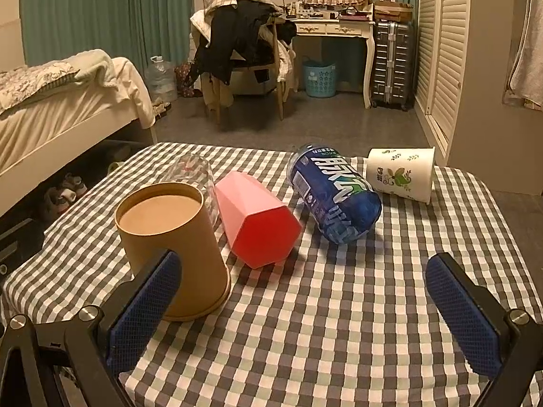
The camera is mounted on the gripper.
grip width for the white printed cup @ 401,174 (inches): 2.2
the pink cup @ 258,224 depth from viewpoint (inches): 9.5
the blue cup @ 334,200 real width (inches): 2.5
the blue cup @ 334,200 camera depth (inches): 10.3
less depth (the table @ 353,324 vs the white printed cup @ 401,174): table
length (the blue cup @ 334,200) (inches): 4.6
